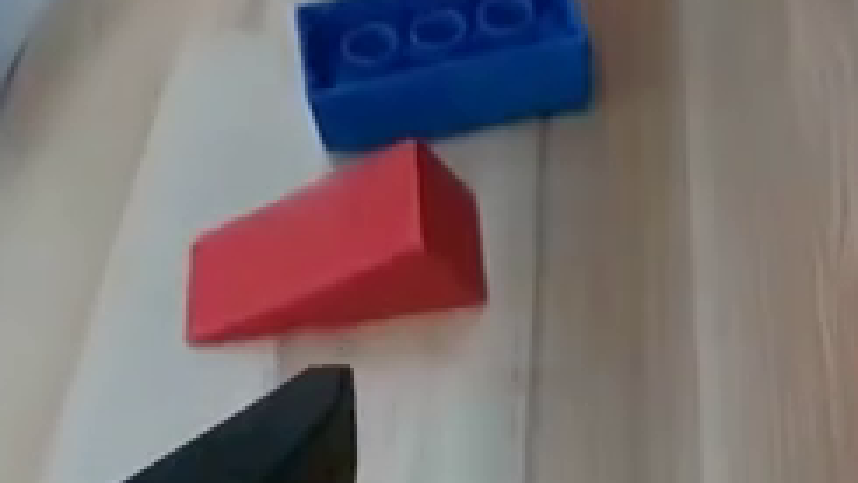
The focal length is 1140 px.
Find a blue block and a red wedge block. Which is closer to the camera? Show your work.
Blue block: pixel (446, 54), depth ~ 26.0 cm
Red wedge block: pixel (337, 250), depth ~ 23.3 cm
Depths: 23.3 < 26.0
Answer: red wedge block
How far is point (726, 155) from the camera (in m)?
0.260
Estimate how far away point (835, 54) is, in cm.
27.6
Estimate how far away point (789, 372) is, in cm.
22.6
